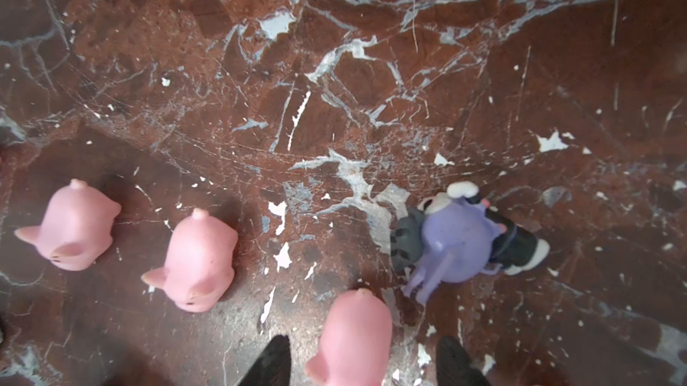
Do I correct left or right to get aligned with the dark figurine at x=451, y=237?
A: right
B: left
A

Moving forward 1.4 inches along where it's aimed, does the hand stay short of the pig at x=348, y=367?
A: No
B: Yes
A

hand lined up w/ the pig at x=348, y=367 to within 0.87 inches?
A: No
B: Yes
A

